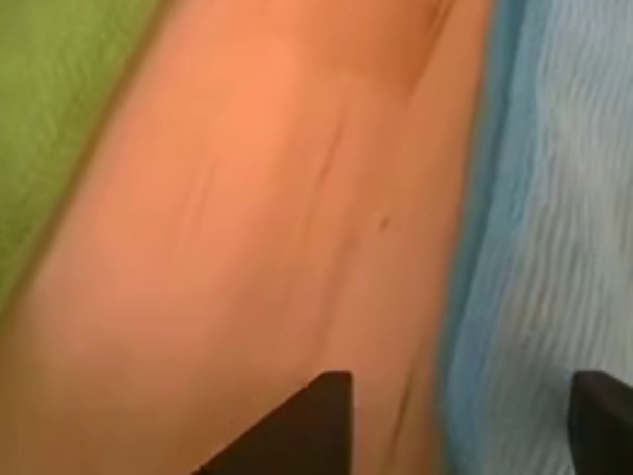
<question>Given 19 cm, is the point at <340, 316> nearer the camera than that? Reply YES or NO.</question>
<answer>YES</answer>
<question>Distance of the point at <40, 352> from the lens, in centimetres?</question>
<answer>10.1</answer>
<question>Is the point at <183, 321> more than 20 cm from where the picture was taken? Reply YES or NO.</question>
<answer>NO</answer>
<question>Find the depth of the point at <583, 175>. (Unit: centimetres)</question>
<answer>12.3</answer>
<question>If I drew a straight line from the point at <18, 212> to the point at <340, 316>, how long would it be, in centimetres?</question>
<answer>4.3</answer>
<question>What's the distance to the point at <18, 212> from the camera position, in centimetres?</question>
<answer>9.7</answer>
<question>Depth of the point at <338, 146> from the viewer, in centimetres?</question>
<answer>11.8</answer>
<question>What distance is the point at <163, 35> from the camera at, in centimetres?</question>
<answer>11.6</answer>
